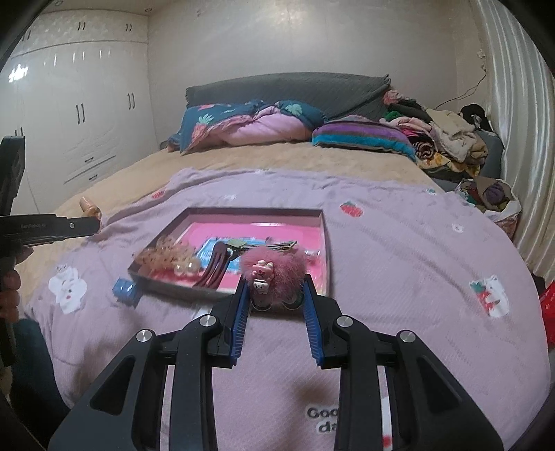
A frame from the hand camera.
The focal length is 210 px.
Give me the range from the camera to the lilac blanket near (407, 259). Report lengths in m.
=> ~0.312 meters.
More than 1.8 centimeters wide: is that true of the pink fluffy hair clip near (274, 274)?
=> Yes.
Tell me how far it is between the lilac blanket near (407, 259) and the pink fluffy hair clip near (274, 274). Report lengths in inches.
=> ~12.0 inches.
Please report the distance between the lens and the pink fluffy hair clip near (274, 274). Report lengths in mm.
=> ~108 millimeters.
